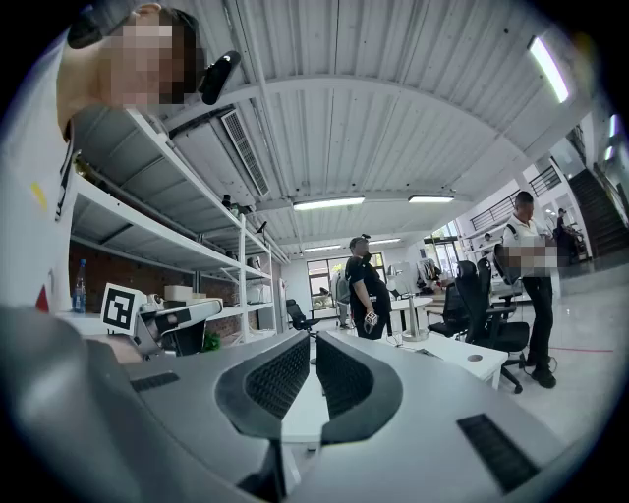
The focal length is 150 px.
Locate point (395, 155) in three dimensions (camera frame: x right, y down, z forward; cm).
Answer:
(130.6, -164.3, 189.3)

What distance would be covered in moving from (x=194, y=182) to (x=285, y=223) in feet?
9.852

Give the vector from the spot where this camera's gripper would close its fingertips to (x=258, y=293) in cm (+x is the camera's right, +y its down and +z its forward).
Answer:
(-72.0, 40.2, 181.4)

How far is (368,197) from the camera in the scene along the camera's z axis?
275.7 centimetres

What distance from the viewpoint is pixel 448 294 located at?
123.2cm

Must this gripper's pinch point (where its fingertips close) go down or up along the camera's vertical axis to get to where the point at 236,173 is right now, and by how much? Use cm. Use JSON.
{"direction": "up", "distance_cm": 113.3}

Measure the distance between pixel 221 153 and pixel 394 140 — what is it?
225.0 cm

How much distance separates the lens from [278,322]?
3005mm

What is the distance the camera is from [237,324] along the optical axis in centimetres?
221.2

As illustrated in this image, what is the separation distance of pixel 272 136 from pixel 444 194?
13.172 ft

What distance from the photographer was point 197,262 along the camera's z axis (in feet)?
3.528

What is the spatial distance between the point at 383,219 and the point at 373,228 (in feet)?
1.926

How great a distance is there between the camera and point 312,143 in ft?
5.522

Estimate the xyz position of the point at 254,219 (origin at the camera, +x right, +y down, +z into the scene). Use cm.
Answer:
(-110.8, -75.6, 264.9)

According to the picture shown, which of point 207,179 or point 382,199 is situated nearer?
point 207,179

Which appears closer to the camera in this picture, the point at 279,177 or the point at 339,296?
the point at 339,296

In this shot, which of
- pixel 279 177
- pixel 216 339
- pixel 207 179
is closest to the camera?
pixel 216 339

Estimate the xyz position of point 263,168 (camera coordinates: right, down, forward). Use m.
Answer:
(-0.738, -1.376, 1.981)

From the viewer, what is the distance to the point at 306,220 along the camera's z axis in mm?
3751

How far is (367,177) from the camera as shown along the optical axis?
2383 mm

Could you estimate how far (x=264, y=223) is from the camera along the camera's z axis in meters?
2.484

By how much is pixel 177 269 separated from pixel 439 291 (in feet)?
28.273

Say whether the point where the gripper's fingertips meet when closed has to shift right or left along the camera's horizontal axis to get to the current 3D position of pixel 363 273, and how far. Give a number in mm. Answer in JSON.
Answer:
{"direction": "right", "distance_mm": 508}

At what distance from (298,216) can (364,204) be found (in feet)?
5.202

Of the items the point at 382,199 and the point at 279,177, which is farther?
the point at 382,199

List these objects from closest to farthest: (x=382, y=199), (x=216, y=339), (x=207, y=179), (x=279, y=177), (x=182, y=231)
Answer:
1. (x=216, y=339)
2. (x=182, y=231)
3. (x=207, y=179)
4. (x=279, y=177)
5. (x=382, y=199)

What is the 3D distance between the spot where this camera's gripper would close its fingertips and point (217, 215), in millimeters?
1494
